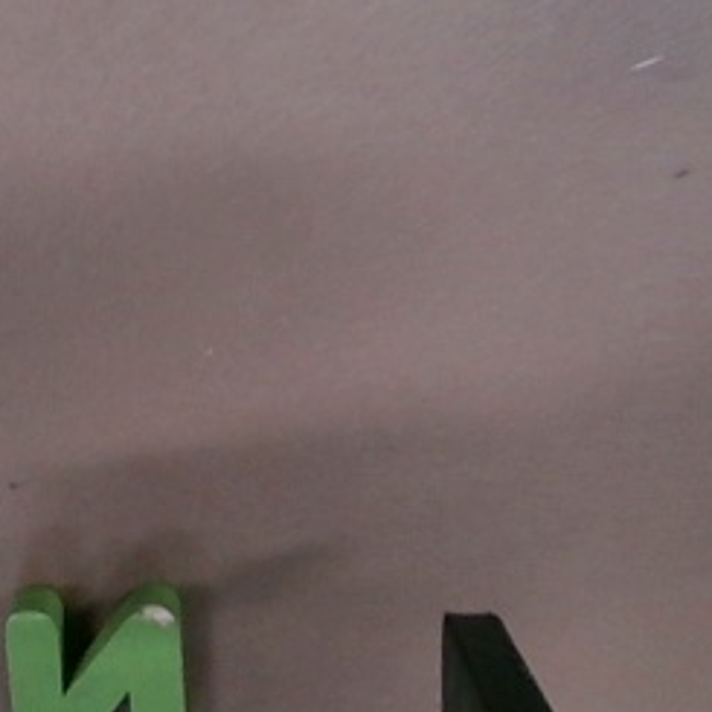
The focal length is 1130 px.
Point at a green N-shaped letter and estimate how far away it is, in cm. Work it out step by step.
Position in the image: (135, 664)
Edge pixels: (10, 686), (185, 682)
Span in pixels = √((185 - 10)² + (686 - 682)²) = 175 px
Real span ≈ 2.9 cm
Depth = focal length × real span / span in pixels = 1130 × 2.9 / 175 = 18.7 cm
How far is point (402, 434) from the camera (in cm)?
18.8
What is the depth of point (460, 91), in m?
0.178
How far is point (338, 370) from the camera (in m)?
0.186
